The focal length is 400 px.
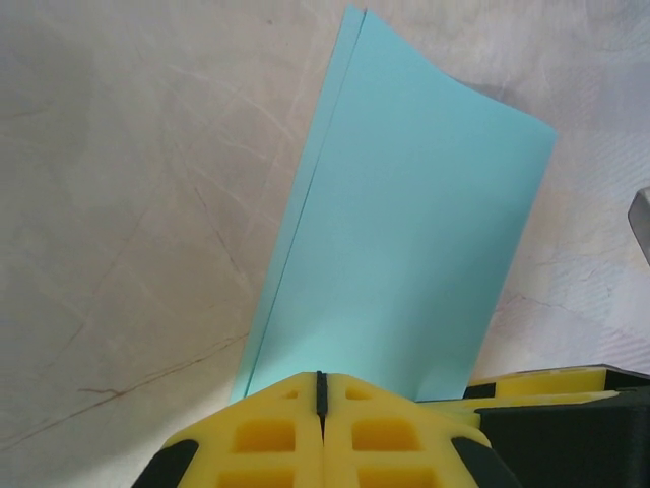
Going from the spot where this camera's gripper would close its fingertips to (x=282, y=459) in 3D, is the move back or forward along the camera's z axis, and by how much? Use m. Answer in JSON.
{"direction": "back", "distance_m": 0.034}

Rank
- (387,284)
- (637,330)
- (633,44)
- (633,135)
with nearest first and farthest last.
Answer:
1. (387,284)
2. (633,44)
3. (633,135)
4. (637,330)

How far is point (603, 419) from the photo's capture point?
9.1 centimetres

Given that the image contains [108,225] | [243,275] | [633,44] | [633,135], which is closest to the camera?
[108,225]

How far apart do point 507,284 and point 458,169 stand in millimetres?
73

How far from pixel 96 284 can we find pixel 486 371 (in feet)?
0.570

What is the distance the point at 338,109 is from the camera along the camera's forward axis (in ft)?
0.313

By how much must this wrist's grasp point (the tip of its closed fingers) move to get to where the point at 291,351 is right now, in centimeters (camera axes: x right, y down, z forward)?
(-0.8, -0.7, 1.4)

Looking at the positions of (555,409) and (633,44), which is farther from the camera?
(633,44)

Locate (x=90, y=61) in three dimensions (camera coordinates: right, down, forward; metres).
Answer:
(-0.037, -0.030, 0.063)

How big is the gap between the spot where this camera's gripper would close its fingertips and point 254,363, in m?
0.020

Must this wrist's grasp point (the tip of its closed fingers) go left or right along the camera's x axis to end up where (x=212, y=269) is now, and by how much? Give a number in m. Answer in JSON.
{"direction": "left", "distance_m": 0.024}

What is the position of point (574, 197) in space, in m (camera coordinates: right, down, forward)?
(0.126, -0.023, 0.195)

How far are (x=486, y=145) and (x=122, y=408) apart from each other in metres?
0.130

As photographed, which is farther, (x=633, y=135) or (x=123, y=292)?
(x=633, y=135)

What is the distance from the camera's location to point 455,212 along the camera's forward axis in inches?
5.29

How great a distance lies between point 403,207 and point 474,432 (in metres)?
0.067

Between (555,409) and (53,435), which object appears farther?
(555,409)

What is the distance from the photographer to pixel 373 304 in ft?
0.399

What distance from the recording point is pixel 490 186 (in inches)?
5.58

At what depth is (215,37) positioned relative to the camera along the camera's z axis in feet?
0.243

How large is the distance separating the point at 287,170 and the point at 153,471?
0.205ft

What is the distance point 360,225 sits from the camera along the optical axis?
0.109 metres

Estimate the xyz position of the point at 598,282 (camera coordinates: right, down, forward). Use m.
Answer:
(0.181, 0.024, 0.256)

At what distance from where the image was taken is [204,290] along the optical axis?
0.086 metres

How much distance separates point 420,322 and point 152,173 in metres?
0.102

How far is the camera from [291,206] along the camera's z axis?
9.5cm
